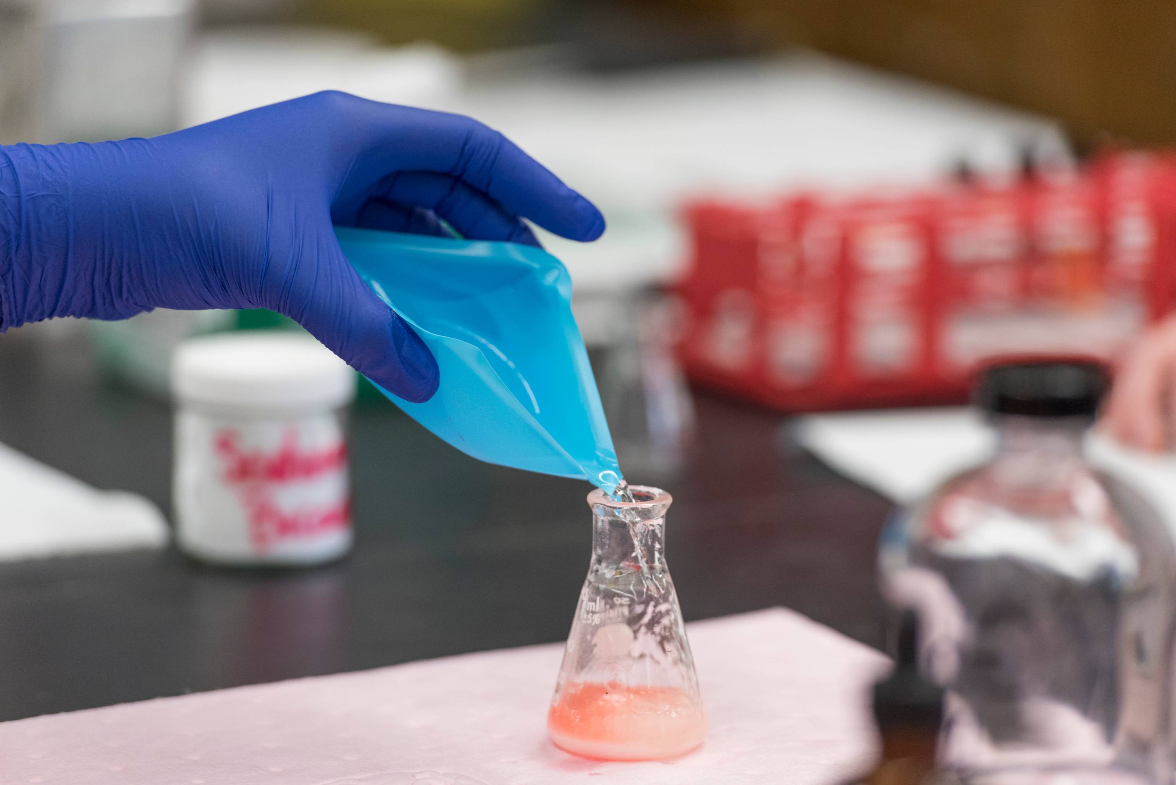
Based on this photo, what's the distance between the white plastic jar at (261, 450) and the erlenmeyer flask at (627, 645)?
Approx. 23.0 centimetres

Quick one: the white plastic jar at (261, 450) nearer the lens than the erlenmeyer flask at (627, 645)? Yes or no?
No

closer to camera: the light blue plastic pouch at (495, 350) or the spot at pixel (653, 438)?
The light blue plastic pouch at (495, 350)

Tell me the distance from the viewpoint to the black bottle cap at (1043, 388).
Approx. 75.0 centimetres

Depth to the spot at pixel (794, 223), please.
Approx. 104.1 centimetres

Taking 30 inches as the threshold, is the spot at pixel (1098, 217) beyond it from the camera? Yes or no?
Yes

